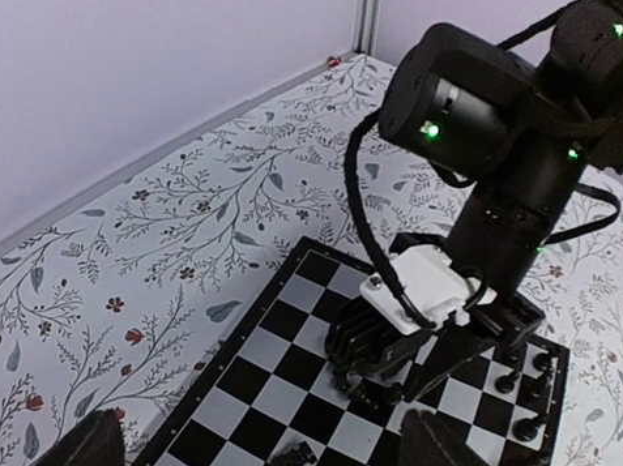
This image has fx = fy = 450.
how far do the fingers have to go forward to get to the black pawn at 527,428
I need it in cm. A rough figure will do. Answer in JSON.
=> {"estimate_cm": 11}
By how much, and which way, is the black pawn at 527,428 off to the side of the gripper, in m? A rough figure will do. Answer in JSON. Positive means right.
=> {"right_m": 0.20}
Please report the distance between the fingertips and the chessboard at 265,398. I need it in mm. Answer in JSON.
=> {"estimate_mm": 235}
